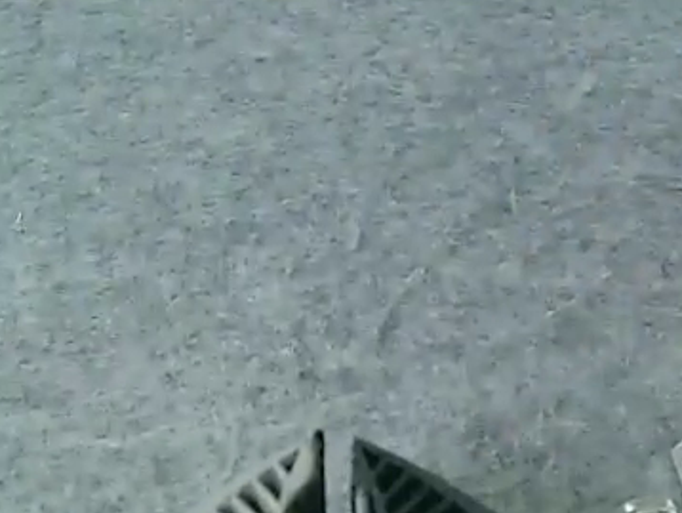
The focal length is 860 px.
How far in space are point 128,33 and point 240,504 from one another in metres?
0.385

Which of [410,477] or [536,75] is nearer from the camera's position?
[410,477]

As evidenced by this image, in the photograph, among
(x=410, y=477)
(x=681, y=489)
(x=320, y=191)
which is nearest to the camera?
(x=410, y=477)

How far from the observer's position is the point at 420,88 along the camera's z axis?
16.11 inches

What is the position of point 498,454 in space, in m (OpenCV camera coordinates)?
(0.052, 0.066, 0.278)

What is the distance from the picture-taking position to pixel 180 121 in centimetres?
41.0

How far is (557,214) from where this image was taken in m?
0.348

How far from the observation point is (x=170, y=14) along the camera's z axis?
1.512 ft

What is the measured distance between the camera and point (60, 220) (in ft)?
1.233

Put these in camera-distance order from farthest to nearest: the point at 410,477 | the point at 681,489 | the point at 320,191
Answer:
the point at 320,191, the point at 681,489, the point at 410,477

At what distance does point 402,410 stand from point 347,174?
0.124m

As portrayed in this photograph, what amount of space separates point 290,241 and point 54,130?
0.137 meters

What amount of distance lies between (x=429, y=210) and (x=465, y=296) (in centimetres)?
4.9

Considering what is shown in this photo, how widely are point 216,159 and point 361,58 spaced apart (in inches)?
3.59

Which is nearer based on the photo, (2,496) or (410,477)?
(410,477)

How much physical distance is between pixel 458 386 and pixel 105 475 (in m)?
0.122

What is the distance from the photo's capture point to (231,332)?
325mm

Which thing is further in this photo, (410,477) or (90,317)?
(90,317)

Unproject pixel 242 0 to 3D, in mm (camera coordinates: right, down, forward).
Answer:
(-50, -131, 462)

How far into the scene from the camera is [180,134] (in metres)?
0.404

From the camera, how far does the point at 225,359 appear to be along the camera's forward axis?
0.316 metres

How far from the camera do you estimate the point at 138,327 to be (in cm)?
33.1

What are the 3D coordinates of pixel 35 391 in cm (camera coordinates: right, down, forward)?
(-10.8, 4.8, 31.4)
